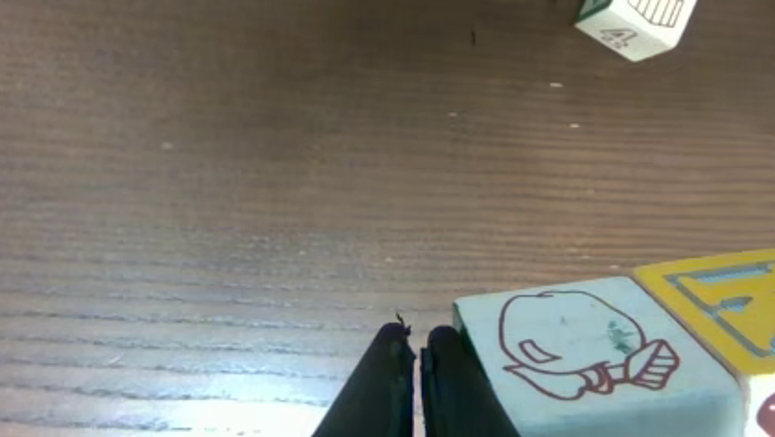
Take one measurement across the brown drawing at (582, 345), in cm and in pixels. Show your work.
Real size ≈ 2.4 cm
Edges: (501, 345), (669, 345)
Apparent size = 669 - 501 = 168 px
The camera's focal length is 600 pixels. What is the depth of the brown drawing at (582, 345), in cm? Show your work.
Depth = focal length · real size / apparent size = 600 · 2.4 / 168 = 8.6 cm
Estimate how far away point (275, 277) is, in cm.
20.7
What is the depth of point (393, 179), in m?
0.219
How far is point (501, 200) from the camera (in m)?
0.228
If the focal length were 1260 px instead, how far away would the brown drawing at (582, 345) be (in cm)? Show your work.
Depth = focal length · real size / apparent size = 1260 · 2.4 / 168 = 18.0 cm
